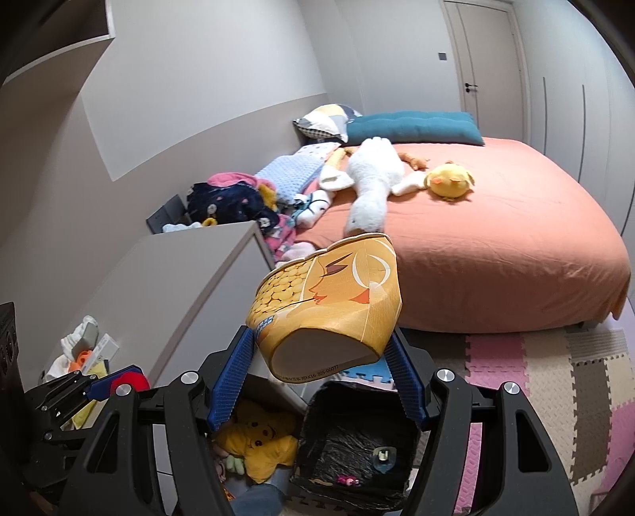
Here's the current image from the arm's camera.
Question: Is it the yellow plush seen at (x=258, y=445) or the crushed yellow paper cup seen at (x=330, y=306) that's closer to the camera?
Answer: The crushed yellow paper cup

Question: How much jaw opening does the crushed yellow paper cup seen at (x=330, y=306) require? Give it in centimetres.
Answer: About 7.0 cm

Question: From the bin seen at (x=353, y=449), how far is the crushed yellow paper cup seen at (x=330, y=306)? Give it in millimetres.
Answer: About 847 mm

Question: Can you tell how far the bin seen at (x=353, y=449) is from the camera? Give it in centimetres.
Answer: About 67.2 cm

